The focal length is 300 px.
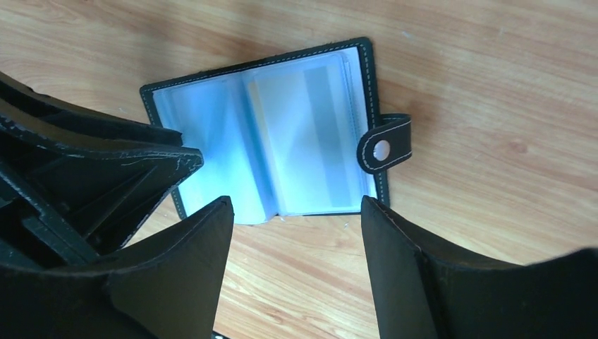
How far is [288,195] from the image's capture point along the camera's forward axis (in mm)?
199

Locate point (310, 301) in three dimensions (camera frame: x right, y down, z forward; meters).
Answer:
(0.012, 0.107, 0.242)

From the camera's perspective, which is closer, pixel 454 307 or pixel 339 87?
pixel 454 307

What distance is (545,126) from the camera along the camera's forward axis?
14.7cm

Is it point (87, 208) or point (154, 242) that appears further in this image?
point (87, 208)

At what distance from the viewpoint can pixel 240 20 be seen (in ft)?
0.564

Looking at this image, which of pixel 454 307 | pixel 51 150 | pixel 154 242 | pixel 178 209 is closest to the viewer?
pixel 454 307

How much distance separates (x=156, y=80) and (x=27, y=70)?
12.2 cm

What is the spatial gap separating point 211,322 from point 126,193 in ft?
0.267

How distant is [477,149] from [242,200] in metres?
0.145

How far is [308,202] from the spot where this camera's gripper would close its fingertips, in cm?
5.0

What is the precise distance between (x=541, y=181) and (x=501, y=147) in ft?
0.092

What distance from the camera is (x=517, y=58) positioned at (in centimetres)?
14.0

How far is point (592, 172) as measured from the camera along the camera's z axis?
149mm

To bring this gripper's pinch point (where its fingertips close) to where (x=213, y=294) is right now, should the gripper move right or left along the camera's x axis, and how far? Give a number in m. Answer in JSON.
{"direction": "left", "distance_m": 0.026}

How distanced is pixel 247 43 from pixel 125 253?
135 mm

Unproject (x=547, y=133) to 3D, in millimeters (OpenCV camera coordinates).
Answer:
(124, -17, 148)

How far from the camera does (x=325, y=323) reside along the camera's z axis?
246mm

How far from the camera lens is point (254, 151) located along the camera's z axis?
193 millimetres

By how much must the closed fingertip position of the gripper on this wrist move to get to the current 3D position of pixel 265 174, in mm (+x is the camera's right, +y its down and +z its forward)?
(-14, -14, 49)

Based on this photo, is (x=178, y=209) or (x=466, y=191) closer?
(x=466, y=191)

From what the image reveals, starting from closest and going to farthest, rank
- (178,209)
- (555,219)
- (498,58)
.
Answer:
1. (498,58)
2. (555,219)
3. (178,209)

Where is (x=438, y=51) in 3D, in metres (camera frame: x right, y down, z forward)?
(0.070, -0.058, 0.149)

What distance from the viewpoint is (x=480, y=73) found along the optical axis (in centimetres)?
14.7

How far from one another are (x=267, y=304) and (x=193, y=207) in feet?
0.353

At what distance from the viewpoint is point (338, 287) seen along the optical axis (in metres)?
0.228

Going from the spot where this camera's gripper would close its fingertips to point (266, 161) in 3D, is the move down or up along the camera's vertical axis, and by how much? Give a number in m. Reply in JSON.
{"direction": "up", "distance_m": 0.022}
